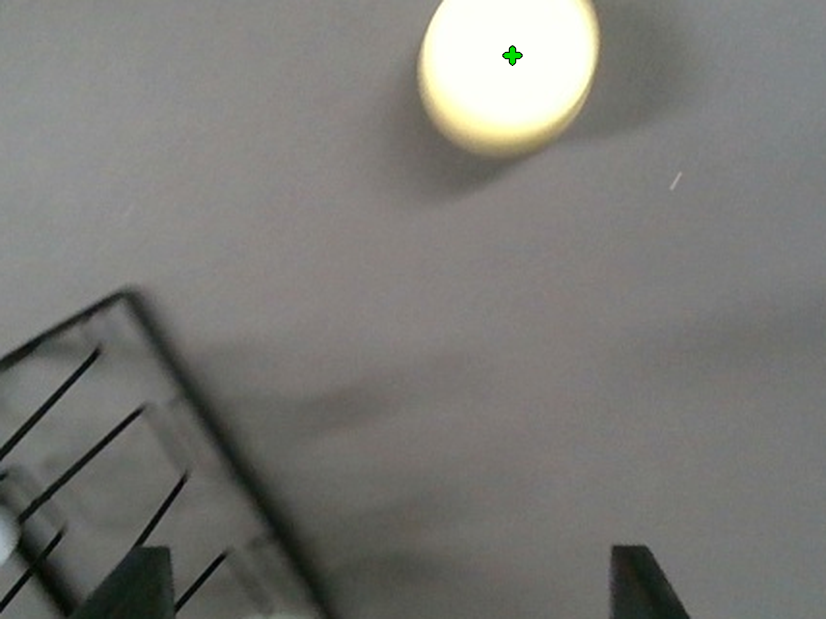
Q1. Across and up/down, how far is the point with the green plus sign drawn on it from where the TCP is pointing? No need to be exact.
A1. 0.04 m right, 0.13 m up

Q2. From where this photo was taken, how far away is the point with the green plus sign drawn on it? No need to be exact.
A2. 0.25 m

